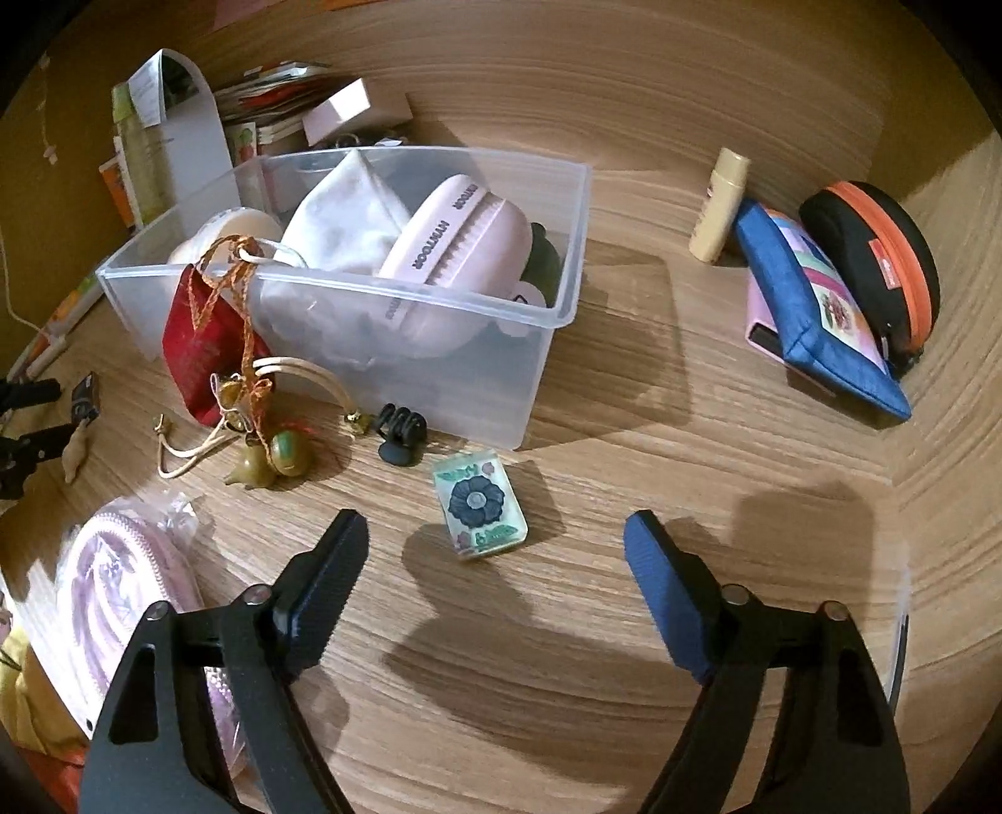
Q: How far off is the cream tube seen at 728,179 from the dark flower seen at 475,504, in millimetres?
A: 285
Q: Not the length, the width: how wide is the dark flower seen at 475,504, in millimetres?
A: 19
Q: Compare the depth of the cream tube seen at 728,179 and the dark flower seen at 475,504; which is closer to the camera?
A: dark flower
